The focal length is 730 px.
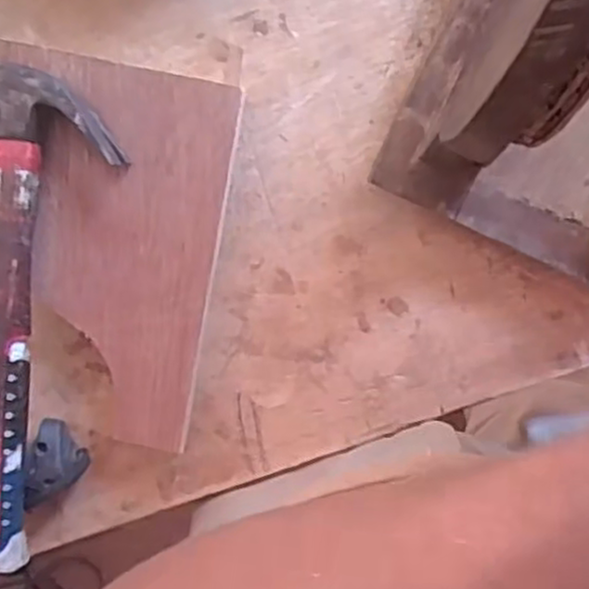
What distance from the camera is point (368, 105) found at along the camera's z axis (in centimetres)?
48.7

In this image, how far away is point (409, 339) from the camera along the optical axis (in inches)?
20.04

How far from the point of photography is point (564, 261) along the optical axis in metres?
0.46

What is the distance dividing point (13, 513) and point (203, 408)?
0.457ft

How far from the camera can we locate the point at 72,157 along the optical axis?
0.47 meters

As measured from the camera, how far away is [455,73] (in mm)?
441

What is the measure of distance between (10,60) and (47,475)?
0.27 meters

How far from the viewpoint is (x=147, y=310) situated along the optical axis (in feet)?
1.58

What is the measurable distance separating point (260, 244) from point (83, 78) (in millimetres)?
157

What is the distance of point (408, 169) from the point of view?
450mm

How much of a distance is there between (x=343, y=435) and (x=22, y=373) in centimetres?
21.9

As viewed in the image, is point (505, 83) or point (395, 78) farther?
point (395, 78)

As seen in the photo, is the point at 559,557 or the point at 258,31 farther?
the point at 258,31

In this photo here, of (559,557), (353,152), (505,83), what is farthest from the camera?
(353,152)

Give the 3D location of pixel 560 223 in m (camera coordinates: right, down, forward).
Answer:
(0.168, -0.045, 0.457)

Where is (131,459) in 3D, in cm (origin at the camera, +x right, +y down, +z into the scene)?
(-11.9, 12.0, 54.2)

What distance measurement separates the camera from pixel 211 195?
46.8 centimetres

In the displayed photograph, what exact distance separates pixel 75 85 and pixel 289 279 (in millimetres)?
188

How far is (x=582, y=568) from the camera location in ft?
0.59

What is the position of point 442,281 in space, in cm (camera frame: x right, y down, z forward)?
(10.1, -0.9, 49.9)

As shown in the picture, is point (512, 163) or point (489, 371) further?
point (489, 371)

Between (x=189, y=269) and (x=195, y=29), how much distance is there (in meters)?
0.16

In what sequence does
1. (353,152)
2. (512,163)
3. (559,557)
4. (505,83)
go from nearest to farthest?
(559,557) < (505,83) < (512,163) < (353,152)
